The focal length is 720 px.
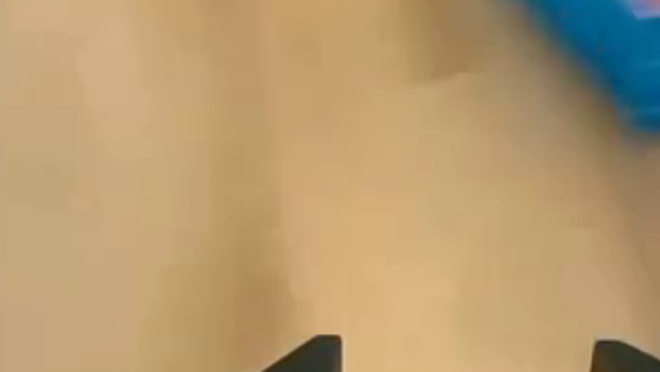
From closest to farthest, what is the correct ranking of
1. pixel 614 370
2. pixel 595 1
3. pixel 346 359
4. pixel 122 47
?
pixel 614 370
pixel 346 359
pixel 595 1
pixel 122 47

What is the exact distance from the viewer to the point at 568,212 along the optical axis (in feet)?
0.778

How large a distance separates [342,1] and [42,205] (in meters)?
0.139

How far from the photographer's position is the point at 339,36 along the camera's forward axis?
0.954ft

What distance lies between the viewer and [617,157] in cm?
24.7

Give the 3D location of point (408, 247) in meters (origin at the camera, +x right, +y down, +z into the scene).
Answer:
(0.027, 0.021, 0.237)

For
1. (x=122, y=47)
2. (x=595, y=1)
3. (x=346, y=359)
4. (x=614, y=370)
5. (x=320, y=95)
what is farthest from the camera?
(x=122, y=47)

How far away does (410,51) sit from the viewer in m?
0.283

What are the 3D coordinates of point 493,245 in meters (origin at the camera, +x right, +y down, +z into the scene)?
(0.055, 0.020, 0.234)

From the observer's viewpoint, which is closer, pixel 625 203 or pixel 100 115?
pixel 625 203

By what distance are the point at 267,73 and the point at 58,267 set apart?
4.06 inches

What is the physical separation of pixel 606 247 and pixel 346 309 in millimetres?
89

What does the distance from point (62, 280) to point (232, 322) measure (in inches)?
2.35

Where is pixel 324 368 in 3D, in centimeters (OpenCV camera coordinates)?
(-0.1, 2.4, 9.1)

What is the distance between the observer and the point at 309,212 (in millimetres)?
248

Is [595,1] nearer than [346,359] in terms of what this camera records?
No

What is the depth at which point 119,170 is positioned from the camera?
0.266m

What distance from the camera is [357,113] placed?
26.9 centimetres

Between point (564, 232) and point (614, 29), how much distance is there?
74mm

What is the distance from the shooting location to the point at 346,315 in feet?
0.744

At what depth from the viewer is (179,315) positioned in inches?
9.18

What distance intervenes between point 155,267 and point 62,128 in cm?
7.2
